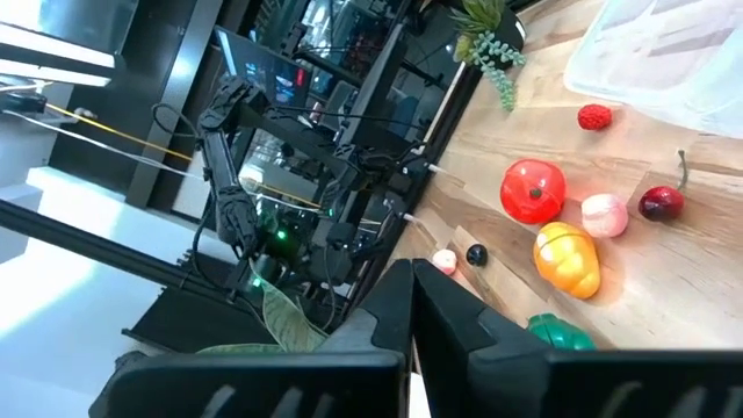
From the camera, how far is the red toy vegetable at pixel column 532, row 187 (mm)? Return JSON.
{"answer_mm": 336}
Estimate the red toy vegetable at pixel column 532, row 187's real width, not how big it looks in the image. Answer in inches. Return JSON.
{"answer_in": 2.2}
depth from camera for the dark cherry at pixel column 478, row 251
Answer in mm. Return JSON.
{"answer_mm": 426}
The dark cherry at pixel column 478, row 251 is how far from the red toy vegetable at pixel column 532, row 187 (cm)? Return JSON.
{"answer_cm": 11.5}
